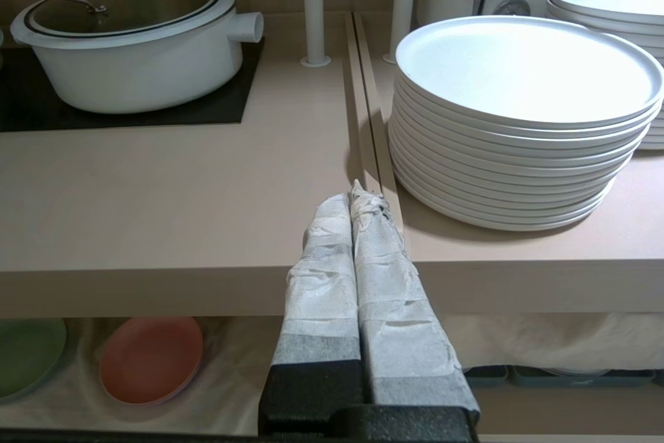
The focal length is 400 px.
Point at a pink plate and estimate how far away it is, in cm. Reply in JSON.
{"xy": [150, 357], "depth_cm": 76.1}
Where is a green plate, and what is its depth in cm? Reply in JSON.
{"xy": [10, 357], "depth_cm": 77.4}
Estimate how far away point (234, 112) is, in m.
0.59
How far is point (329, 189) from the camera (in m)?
0.45
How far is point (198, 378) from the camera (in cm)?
72.5
